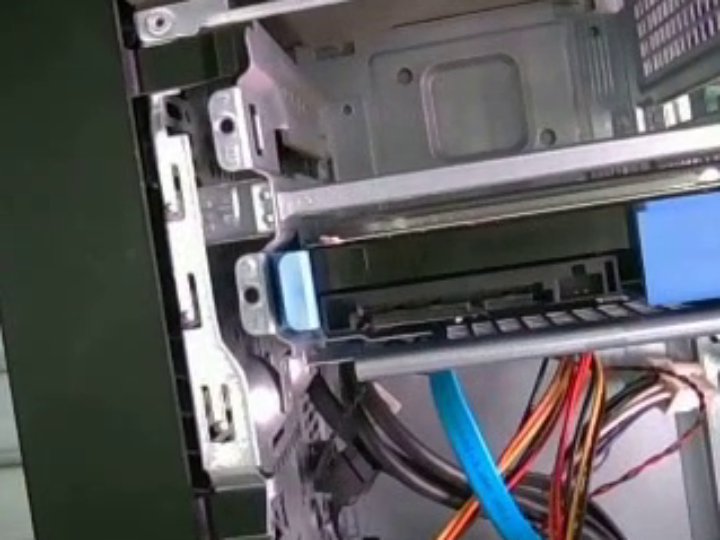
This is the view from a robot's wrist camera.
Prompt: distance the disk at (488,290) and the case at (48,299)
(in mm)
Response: 92

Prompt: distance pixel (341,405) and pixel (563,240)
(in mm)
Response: 118

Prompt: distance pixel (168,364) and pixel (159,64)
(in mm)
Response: 61

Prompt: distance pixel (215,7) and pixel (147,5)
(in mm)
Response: 14

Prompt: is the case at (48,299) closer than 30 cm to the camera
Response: yes

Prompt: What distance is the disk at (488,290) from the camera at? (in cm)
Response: 19.3

